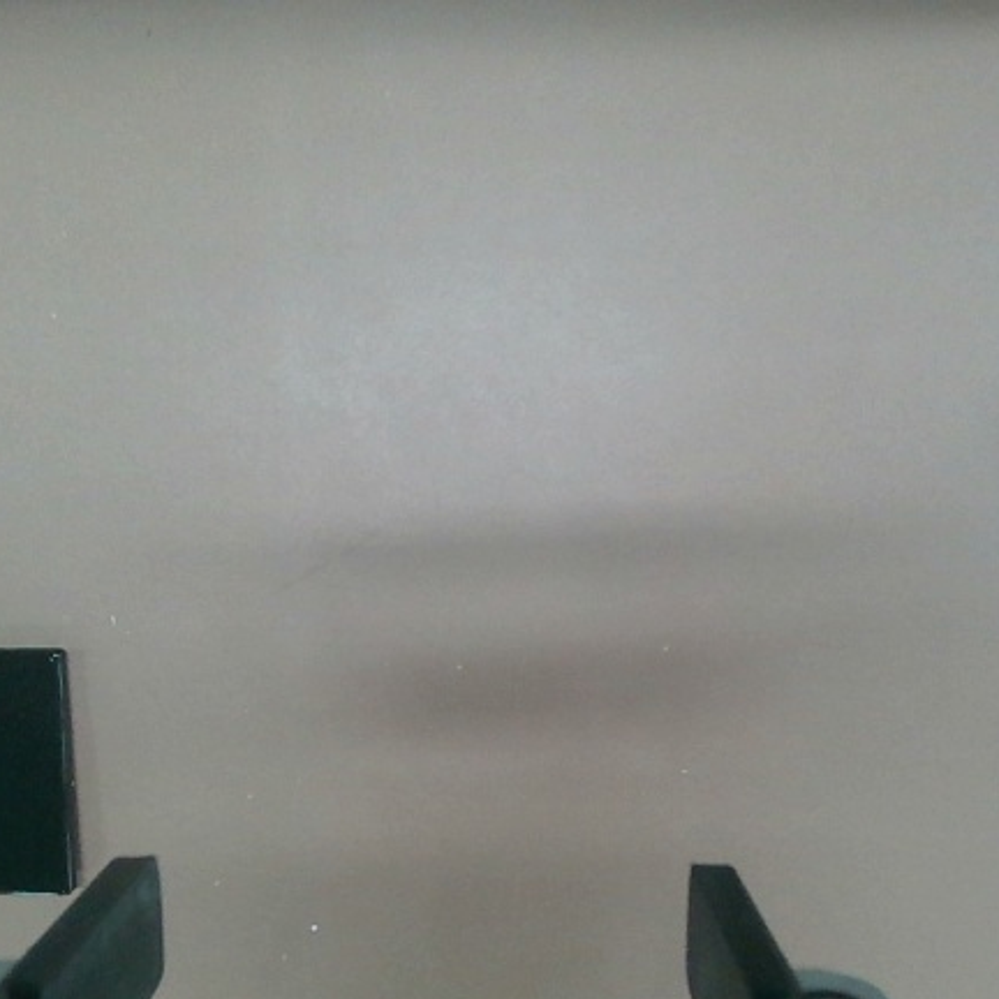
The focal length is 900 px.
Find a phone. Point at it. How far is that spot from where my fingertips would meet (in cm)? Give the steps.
Where the fingertips would meet: pixel (434, 884), depth: about 16.4 cm
Phone: pixel (10, 771), depth: about 55.1 cm
Forward = object depth - fingertip depth = 55.1 - 16.4 = 38.7 cm
Right of the fingertips: about -28.9 cm
Down from the fingertips: about 7.2 cm
Distance = sqrt(forward^2 + right^2 + down^2) = sqrt(38.7^2 + (-28.9)^2 + 7.2^2) = 48.8 cm
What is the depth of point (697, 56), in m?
0.504
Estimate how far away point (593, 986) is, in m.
0.579
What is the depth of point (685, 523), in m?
0.539
